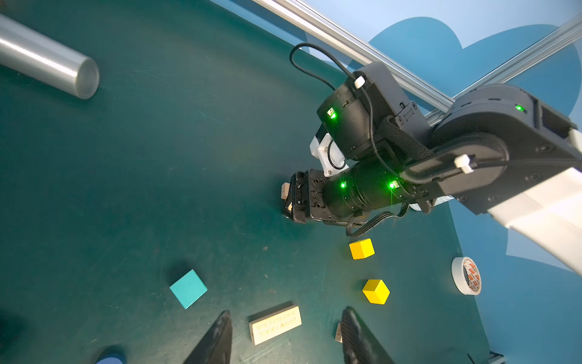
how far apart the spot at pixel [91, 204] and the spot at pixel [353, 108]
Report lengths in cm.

30.1

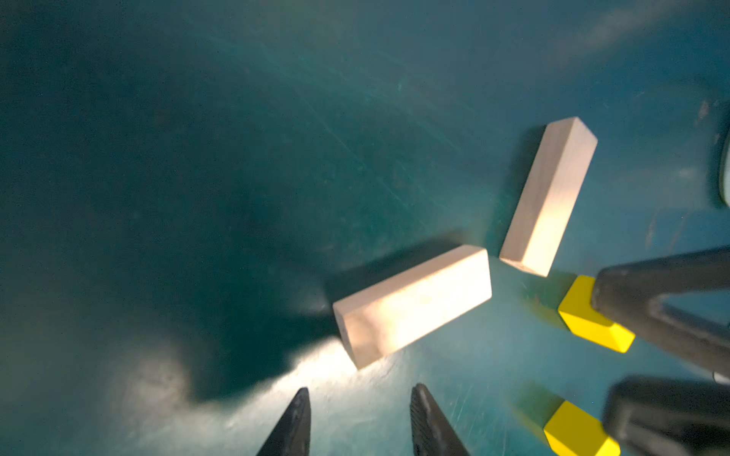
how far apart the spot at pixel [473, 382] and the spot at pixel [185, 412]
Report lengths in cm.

14.5

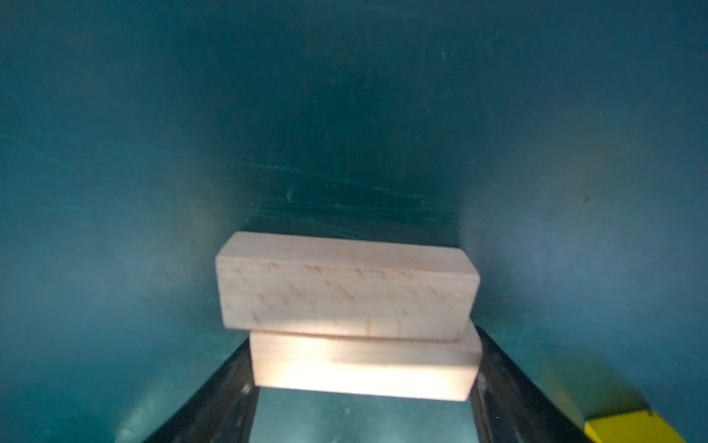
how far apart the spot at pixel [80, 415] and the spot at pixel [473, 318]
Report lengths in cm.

17.8

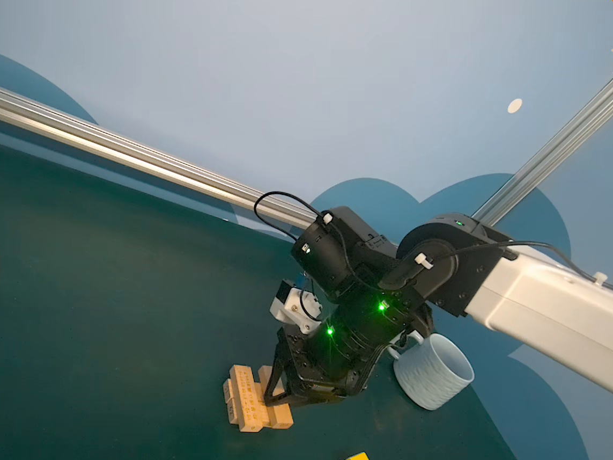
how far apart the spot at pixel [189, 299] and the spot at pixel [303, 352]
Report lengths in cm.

20.8

